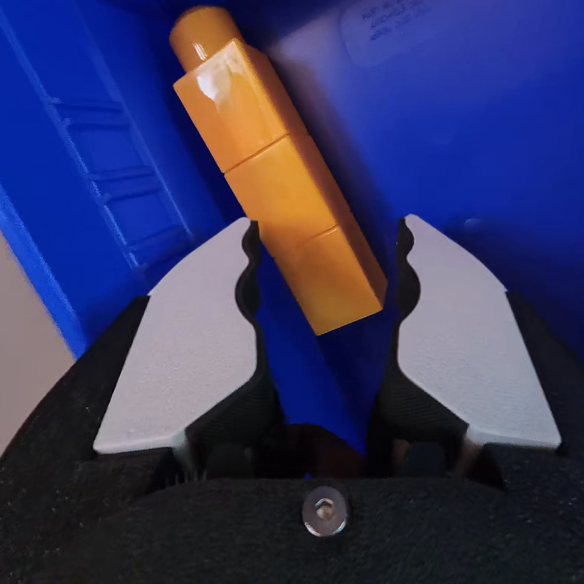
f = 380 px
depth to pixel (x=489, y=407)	0.07 meters
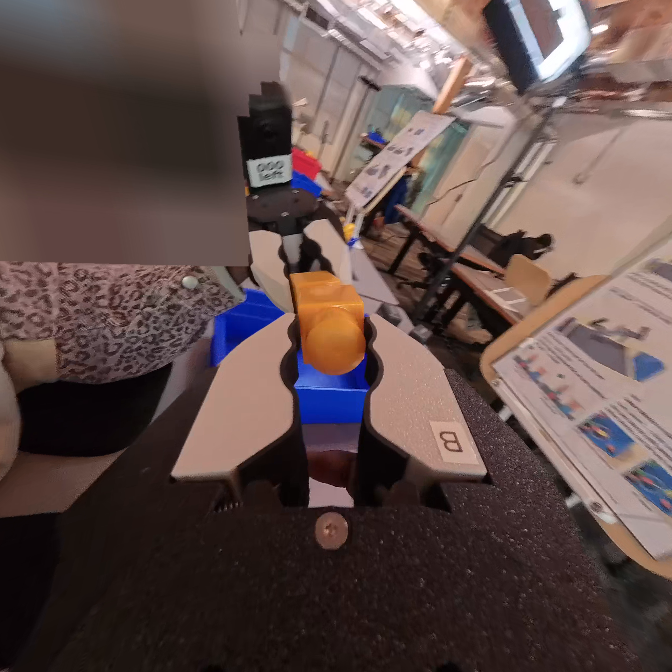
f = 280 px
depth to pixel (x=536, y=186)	4.85 meters
